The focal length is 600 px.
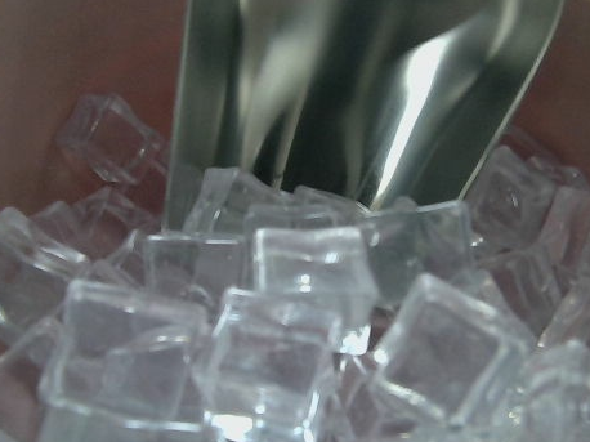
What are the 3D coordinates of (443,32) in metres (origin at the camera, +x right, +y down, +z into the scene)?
(0.040, -0.051, 0.162)

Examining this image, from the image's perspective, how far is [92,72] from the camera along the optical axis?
21.4 centimetres

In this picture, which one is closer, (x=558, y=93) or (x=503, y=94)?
(x=503, y=94)

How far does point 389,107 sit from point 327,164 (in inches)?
0.94

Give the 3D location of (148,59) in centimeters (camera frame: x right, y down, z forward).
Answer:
(-5.3, -5.9, 22.4)

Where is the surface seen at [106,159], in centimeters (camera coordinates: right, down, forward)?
(-6.8, -2.2, 22.0)

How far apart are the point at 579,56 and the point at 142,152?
0.153m

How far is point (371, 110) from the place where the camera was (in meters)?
0.171

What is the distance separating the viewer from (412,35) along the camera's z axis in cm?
16.2

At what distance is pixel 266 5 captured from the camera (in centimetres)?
16.1

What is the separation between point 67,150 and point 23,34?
0.139 feet

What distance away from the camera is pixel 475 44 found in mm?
164

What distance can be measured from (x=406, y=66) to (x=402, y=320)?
83 mm

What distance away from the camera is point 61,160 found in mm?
213

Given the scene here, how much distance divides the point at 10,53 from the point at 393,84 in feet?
0.374

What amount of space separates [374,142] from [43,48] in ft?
0.357

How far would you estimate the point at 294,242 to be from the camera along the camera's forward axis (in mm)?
122

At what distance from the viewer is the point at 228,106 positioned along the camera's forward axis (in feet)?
0.562

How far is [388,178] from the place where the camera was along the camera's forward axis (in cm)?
17.5

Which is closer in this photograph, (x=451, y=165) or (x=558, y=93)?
(x=451, y=165)
